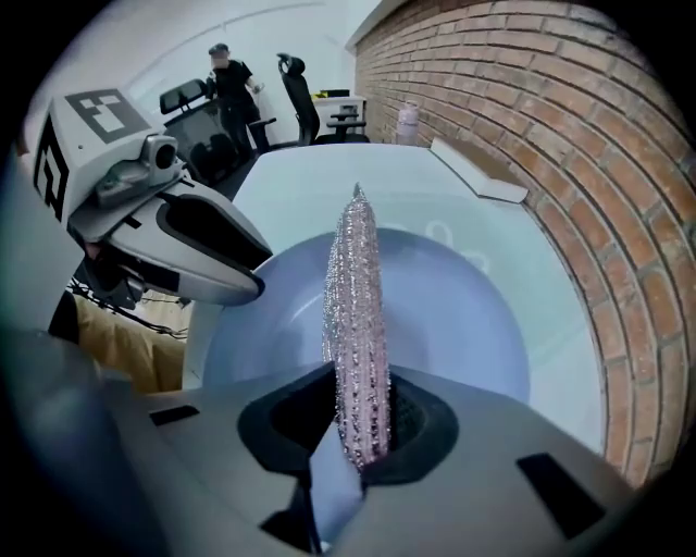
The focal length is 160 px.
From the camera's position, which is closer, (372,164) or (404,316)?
(404,316)

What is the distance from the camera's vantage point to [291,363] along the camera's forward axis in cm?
12.1

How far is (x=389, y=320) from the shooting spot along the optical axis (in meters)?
0.140

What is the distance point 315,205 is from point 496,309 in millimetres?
248

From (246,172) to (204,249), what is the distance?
1.168 meters

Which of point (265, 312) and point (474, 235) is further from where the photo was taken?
point (474, 235)

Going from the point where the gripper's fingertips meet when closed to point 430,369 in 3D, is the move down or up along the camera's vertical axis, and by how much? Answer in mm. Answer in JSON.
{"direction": "down", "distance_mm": 23}

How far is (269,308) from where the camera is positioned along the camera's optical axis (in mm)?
128

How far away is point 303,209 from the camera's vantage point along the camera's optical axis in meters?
0.216

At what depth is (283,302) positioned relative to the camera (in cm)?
13.7

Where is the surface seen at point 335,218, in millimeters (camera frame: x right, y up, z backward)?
(-23, 79, -208)

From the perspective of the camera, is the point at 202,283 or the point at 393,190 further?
the point at 393,190

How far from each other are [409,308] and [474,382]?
0.091 meters

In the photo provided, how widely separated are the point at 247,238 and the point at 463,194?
0.349 meters

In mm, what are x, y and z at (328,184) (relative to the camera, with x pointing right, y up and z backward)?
(-40, 155, -248)

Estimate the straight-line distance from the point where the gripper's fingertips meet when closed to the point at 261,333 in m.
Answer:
0.071

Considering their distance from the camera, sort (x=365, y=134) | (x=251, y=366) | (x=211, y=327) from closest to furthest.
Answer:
(x=251, y=366) < (x=211, y=327) < (x=365, y=134)

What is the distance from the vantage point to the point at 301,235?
193 millimetres

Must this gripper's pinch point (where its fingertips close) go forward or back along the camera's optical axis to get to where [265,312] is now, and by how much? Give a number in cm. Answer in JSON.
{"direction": "forward", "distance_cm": 2.0}

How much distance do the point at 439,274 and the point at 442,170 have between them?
0.298 m

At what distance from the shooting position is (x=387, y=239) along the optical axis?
15.3cm

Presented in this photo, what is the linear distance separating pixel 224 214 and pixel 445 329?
21.5cm

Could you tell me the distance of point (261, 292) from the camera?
0.358 feet

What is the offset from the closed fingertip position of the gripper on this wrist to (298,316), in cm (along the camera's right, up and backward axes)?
(-4.1, 2.0, -3.3)

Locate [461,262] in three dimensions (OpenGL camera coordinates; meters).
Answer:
(0.101, 0.015, -0.138)

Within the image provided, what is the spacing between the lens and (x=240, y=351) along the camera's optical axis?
0.353 ft

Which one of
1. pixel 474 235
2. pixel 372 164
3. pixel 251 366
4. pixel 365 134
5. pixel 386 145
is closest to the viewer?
pixel 251 366
